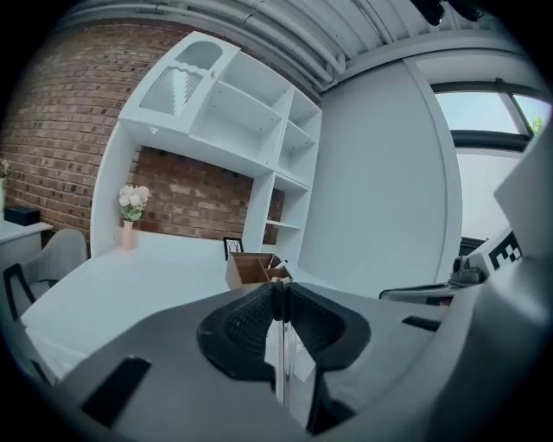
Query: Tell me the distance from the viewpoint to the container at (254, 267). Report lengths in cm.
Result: approx. 47.1 cm
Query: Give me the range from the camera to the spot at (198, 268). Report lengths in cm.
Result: approx. 48.6 cm
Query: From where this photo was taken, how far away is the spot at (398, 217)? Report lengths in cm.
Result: approx. 66.8 cm
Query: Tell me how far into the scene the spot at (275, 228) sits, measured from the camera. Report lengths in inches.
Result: approx. 41.2 in
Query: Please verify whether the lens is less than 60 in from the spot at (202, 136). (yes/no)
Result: yes
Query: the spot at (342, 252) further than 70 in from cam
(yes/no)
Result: no
